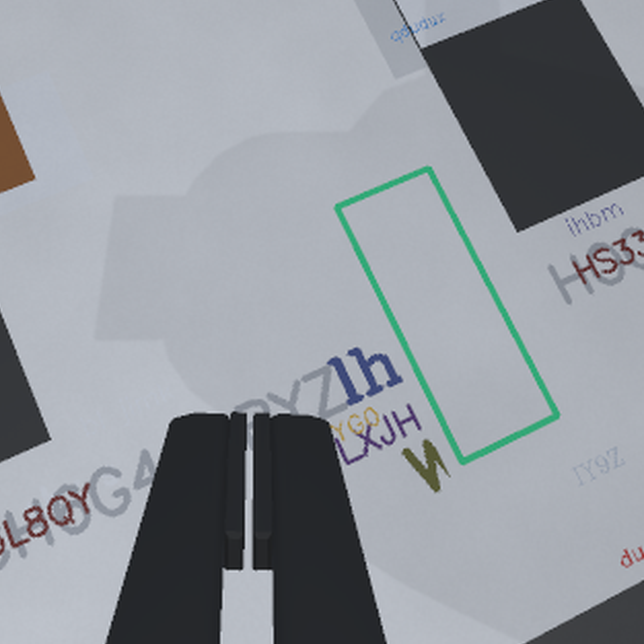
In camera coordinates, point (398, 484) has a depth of 172 mm.
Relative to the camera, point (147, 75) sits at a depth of 181 mm.
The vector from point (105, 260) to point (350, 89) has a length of 66 mm.
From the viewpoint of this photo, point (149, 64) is 182 mm away.
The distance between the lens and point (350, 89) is 187 mm.
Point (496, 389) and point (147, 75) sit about 101 mm from each other.
